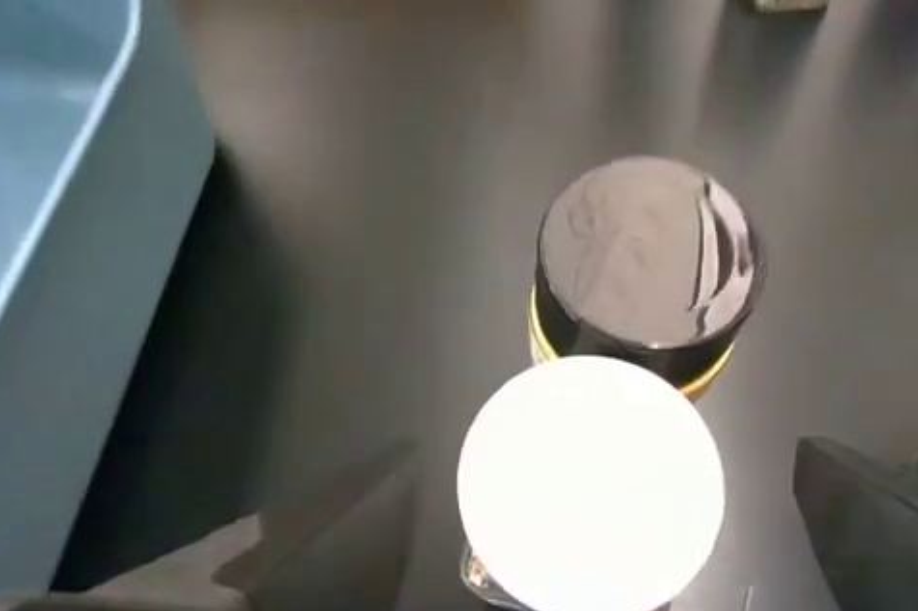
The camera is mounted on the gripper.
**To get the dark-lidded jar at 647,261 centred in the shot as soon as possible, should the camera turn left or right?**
right

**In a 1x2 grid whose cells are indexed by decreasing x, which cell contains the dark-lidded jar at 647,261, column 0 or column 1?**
column 0

